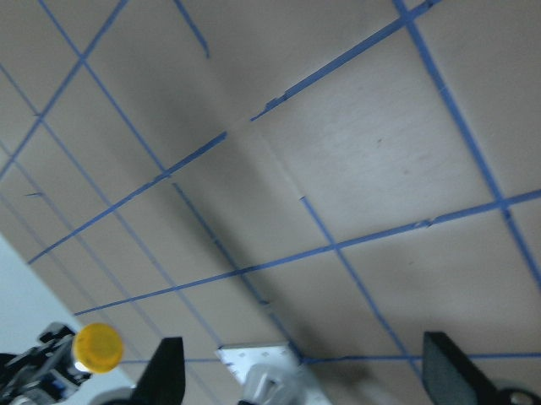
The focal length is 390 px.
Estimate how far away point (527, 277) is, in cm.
49.7
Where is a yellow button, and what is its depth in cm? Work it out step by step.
Pixel: (98, 348)
Edge pixels: (73, 348), (122, 348)
Size in pixels = 122 - 73 = 49 px
True size: about 4.5 cm
Distance from the camera = focal length * true size / size in pixels = 390 * 4.5 / 49 = 35.8 cm
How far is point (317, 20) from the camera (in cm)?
45.8
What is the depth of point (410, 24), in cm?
41.4
